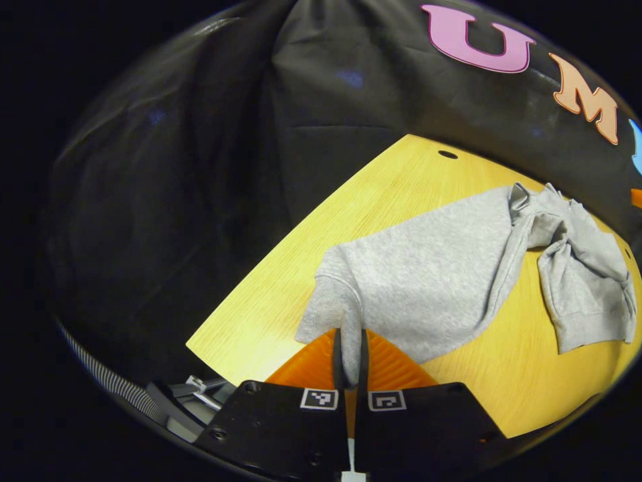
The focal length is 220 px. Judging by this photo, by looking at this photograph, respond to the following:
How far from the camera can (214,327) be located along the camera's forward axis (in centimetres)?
15.9

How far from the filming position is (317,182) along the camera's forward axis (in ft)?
2.281

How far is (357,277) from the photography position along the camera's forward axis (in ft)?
0.588

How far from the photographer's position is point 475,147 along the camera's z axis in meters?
0.450

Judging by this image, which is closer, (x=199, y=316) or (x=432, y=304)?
(x=432, y=304)

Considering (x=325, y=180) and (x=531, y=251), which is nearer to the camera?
(x=531, y=251)

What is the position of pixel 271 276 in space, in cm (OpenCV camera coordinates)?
(-4.8, 3.8, 19.7)

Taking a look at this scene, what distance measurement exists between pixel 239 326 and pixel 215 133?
1.470 ft

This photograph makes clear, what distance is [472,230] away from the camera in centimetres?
21.0

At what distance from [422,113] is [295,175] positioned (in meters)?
0.462

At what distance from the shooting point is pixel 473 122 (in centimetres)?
39.5

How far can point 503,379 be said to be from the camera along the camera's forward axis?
3.65 inches

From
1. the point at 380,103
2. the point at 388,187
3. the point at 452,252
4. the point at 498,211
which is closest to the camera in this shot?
the point at 452,252

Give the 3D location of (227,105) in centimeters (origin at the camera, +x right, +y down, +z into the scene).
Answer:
(-23.1, -34.8, 36.4)

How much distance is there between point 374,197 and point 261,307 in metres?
0.222

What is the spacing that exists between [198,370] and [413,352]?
709mm

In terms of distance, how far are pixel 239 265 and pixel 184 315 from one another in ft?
0.816

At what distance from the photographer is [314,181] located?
2.273 ft

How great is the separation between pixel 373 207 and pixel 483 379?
0.257 m

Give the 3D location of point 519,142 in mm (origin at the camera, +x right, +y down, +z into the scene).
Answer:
(534, -331, 339)

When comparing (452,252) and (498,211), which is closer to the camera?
(452,252)

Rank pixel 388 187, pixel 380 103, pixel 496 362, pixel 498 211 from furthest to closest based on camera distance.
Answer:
1. pixel 380 103
2. pixel 388 187
3. pixel 498 211
4. pixel 496 362

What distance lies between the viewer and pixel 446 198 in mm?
290
